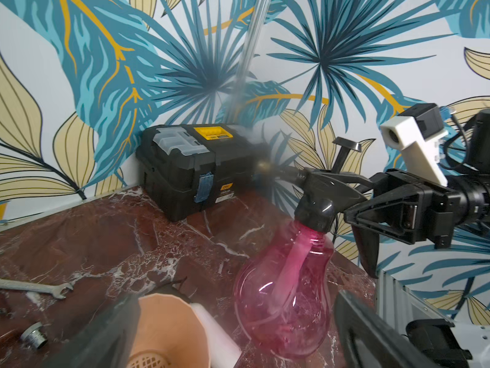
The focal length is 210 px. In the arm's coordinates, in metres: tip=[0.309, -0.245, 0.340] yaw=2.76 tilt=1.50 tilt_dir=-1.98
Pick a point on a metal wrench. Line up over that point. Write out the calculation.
Metal wrench: pixel (55, 289)
Going straight down, the gripper lands: below the image
Offset right in the image: about -0.216 m
Offset up in the image: about 0.159 m
Image right, in the arm's axes = (cos(yaw), sin(yaw)) = (cos(2.76), sin(2.76)) = (-0.928, 0.372)
Image up, in the arm's axes = (-sin(yaw), cos(yaw)) = (-0.372, -0.928)
Move = offset right * image right + offset up * image up = -0.216 * (-0.928, 0.372) + 0.159 * (-0.372, -0.928) = (0.141, -0.228) m
New position = tip + move = (0.309, -0.245) + (0.141, -0.228) = (0.450, -0.473) m
Distance to move = sqrt(0.141^2 + (-0.228)^2) = 0.268 m
Lined up already (within 0.02 m)? 0.268 >= 0.02, so no
